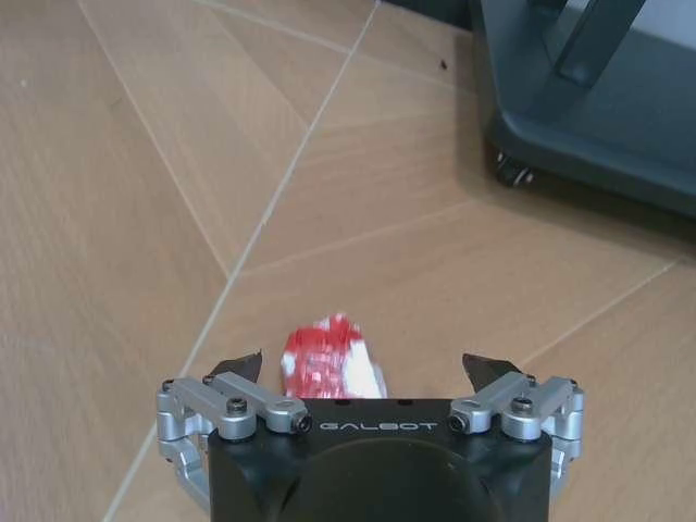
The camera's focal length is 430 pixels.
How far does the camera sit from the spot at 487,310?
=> About 32.2 centimetres.
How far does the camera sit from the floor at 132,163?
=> About 33.0 centimetres.
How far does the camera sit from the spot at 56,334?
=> About 23.2 centimetres.
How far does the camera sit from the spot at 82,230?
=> About 28.0 centimetres.
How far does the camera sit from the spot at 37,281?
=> About 24.9 centimetres.
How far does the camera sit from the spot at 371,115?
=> About 46.3 centimetres.
